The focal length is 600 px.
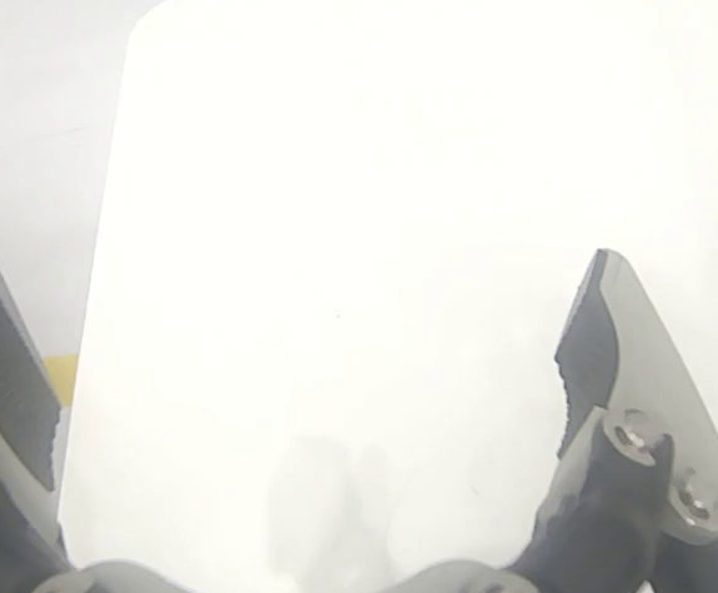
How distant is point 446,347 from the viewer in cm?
26.5

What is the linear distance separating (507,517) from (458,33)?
0.278 meters

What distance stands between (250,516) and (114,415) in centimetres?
7.8

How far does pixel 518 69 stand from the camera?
1.122 ft

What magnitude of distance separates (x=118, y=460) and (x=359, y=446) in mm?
103

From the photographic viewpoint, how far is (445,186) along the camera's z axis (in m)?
0.308

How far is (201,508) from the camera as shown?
241mm

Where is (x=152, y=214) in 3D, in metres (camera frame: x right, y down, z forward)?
(-0.114, -0.045, 0.320)

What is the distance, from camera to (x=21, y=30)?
1763mm

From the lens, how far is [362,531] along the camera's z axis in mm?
232

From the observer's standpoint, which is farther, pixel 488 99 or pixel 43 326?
pixel 43 326

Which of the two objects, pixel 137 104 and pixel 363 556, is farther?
pixel 137 104

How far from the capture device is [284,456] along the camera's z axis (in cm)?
24.9

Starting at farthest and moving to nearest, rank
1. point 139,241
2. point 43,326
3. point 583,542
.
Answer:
point 43,326 → point 139,241 → point 583,542

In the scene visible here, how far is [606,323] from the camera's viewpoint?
4.37 inches

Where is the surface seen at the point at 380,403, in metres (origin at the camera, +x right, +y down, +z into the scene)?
(0.008, 0.044, 0.256)

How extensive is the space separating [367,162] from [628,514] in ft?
0.859

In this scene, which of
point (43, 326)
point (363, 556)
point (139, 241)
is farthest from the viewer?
point (43, 326)

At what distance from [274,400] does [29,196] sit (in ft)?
4.671

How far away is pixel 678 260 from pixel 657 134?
7.6 cm

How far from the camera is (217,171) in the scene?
0.331 meters

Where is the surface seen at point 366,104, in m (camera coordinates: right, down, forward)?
(0.005, -0.112, 0.343)

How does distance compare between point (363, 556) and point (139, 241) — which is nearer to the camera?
point (363, 556)
